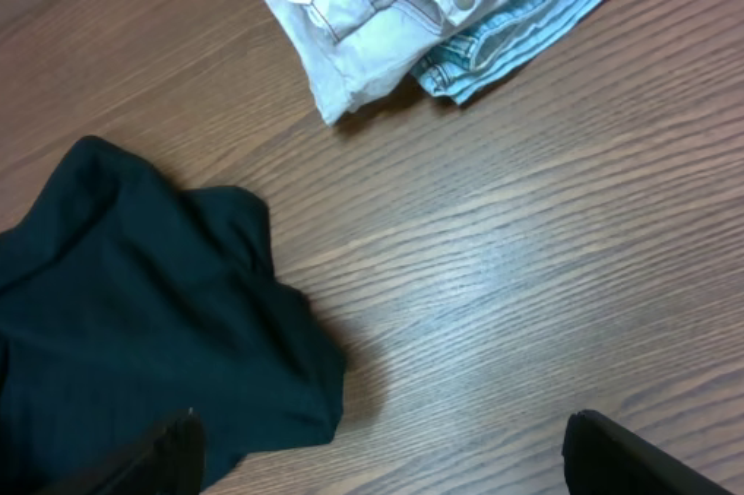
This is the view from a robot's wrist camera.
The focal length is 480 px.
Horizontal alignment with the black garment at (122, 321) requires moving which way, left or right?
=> Left
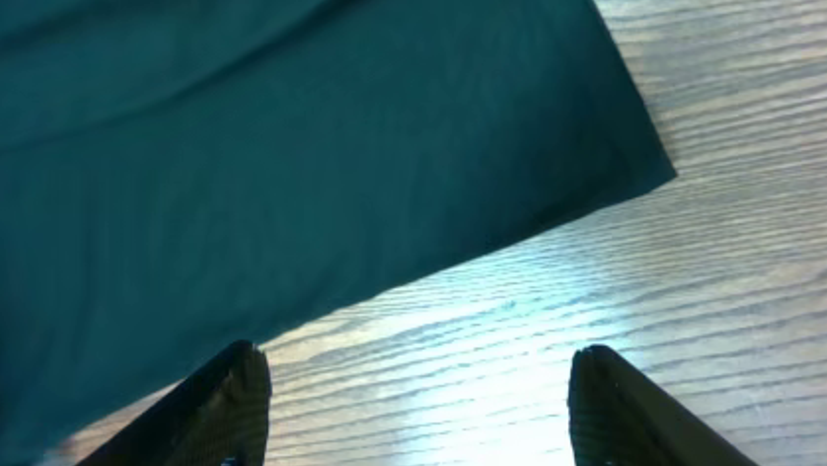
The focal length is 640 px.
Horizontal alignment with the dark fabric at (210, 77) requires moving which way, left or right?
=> Left
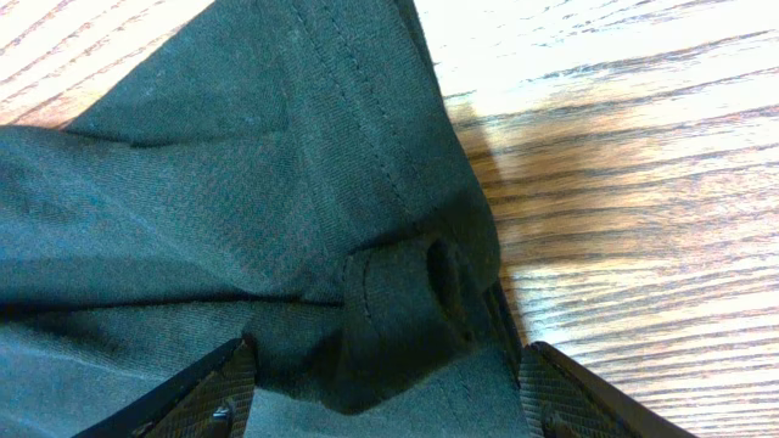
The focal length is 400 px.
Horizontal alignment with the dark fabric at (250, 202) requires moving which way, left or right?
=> Left
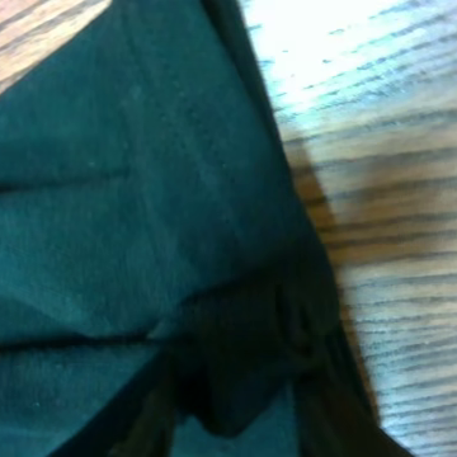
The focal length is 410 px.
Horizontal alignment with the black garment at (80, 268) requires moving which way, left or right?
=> Left
